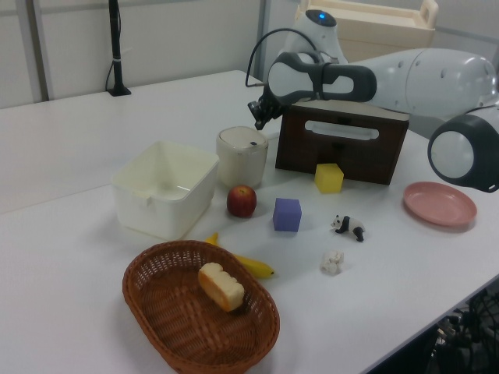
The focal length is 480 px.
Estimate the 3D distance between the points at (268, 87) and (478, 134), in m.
0.57
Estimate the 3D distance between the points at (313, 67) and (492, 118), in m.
0.33
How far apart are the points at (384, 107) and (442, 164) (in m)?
0.19
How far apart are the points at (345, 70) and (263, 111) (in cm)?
39.5
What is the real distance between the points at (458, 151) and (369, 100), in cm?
21.2
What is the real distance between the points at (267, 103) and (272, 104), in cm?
1.6
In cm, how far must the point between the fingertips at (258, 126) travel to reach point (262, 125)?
2.4
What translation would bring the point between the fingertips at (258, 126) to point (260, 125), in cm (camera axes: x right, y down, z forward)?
0.6, -0.1, -2.4
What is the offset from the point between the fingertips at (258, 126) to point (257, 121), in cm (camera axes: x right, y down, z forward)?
-0.3, -0.9, -2.7
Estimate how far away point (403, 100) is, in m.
0.79
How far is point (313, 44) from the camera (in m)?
0.99
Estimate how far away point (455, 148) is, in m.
0.66
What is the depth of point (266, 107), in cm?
117.5
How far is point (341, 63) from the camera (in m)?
0.97
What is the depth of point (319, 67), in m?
0.87
